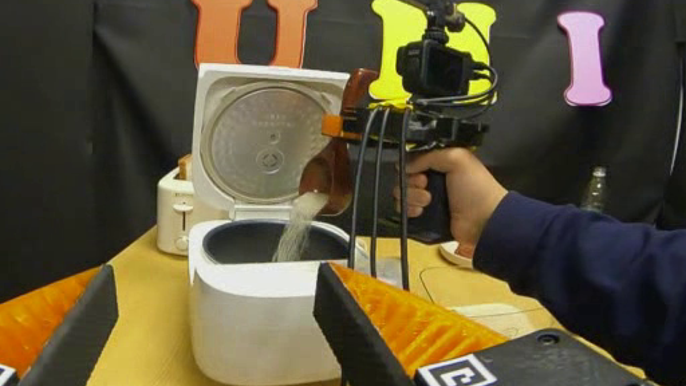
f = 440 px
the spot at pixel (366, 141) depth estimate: 15 in
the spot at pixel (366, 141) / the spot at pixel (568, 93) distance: 36 in
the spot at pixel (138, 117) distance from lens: 37 in
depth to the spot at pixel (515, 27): 39 in
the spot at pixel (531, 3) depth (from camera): 39 in
